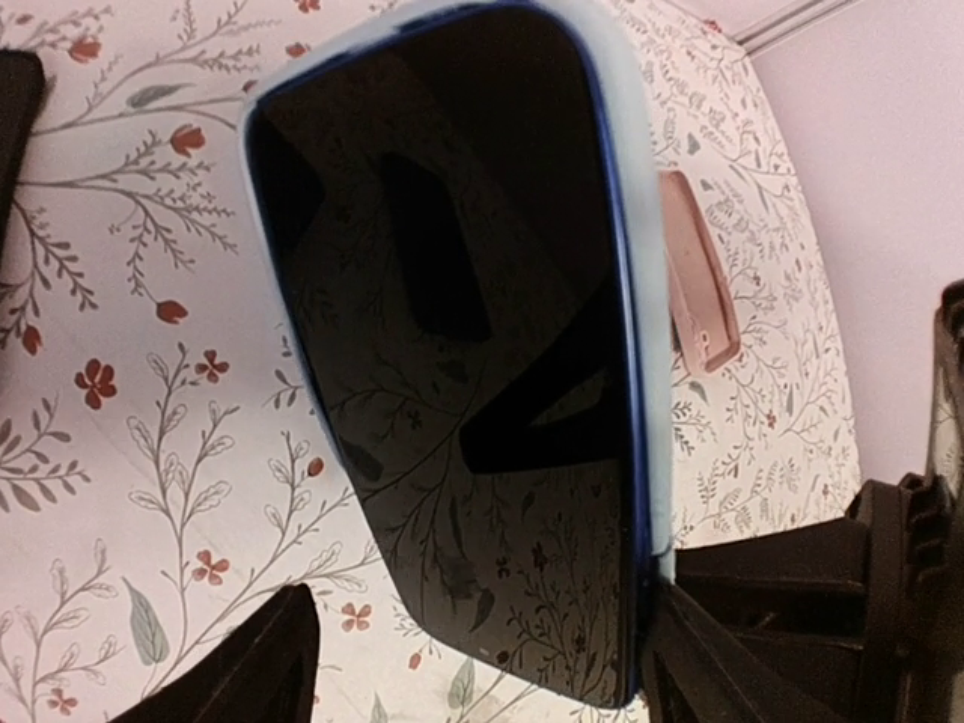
Relative to the hand, does the pink phone case at pixel (701, 300) fall on the left or right?
=> Right
Can you tell how far the pink phone case at pixel (701, 300) is from the camera?
=> 0.347m
